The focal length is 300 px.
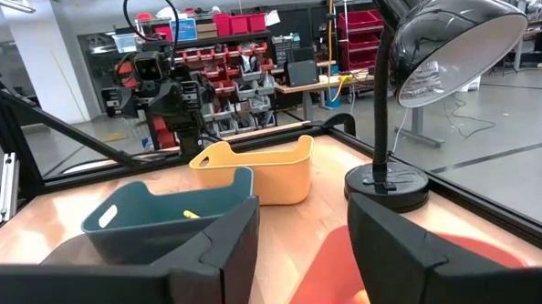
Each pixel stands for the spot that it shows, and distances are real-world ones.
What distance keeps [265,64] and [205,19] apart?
54.3 cm

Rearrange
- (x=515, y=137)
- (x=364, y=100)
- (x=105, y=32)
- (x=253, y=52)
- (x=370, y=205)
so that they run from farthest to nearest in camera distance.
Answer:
(x=105, y=32)
(x=364, y=100)
(x=515, y=137)
(x=253, y=52)
(x=370, y=205)

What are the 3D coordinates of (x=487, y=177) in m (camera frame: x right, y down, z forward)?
(1.619, 0.188, 2.171)

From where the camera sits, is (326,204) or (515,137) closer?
(326,204)

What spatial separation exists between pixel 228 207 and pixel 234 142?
0.382m

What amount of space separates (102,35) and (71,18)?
0.473 meters

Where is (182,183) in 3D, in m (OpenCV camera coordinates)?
(-0.187, 0.067, 0.625)

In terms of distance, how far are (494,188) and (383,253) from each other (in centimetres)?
247.6

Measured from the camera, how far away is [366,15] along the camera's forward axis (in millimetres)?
4633

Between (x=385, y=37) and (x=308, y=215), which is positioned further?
(x=308, y=215)

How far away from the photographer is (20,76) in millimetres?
4640

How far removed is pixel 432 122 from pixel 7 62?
6.176 m

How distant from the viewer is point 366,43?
182.94 inches

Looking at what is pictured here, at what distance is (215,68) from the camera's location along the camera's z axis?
2.237 m

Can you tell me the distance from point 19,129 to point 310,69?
2054mm

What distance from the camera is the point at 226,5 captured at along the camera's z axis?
14.420ft

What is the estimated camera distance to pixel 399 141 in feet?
10.016

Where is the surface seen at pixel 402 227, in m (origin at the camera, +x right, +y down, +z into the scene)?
(0.034, 0.020, 0.076)

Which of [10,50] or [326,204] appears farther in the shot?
[10,50]

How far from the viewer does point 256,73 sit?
2.256m

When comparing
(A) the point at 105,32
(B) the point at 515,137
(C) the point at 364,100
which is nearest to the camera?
(B) the point at 515,137

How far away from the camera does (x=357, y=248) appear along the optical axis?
0.094 meters

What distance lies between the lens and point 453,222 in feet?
1.234
